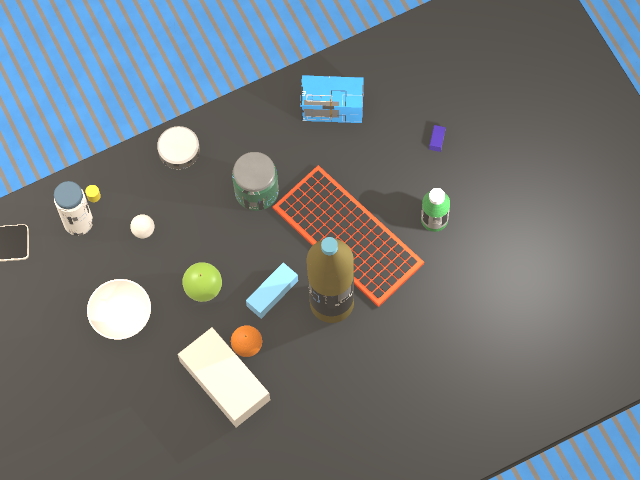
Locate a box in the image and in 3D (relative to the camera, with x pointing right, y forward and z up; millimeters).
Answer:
(331,99), at (23, 3724, 285)

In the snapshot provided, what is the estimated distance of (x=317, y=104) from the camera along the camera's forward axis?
3.72m

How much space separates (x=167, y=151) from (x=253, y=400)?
22.19 inches

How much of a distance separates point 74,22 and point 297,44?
571 millimetres

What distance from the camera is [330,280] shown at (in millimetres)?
3407

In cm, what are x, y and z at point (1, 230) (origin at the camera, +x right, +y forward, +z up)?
(-64.4, 370.5, 1.9)

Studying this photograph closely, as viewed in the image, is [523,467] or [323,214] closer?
[323,214]

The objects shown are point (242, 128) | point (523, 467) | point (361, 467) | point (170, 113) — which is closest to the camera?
point (361, 467)

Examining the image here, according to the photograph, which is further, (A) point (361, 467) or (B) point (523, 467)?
(B) point (523, 467)

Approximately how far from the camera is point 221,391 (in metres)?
3.53

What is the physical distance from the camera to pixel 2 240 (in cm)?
369.7

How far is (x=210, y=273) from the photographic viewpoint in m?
3.60

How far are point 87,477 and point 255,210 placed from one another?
63.4 centimetres

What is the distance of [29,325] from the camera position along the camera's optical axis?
3.64 metres

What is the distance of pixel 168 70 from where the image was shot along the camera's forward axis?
4595mm

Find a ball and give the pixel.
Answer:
(142, 226)

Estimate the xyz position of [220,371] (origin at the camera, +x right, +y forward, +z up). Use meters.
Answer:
(-0.192, 3.542, -0.254)

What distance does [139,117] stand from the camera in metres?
4.55

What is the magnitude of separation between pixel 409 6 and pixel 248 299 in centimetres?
130.8
